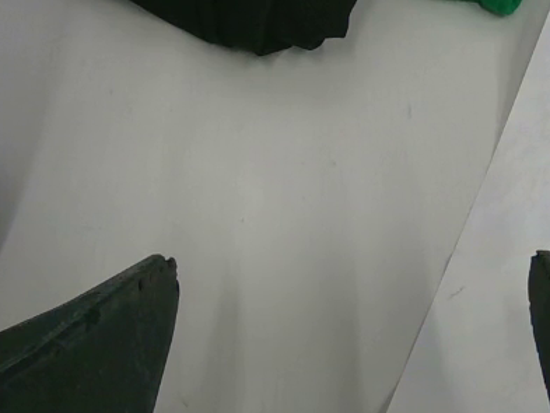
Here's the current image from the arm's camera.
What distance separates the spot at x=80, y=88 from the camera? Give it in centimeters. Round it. Approximately 24 centimeters.
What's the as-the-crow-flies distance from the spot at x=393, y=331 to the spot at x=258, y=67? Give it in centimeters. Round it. About 12 centimeters apart.
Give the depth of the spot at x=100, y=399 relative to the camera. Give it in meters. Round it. Depth: 0.11 meters.
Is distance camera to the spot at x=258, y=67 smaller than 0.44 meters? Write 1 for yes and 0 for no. 1
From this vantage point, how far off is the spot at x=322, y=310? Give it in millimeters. Roughly 196 millimeters from the viewpoint.
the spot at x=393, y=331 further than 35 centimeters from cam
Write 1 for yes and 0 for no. 0
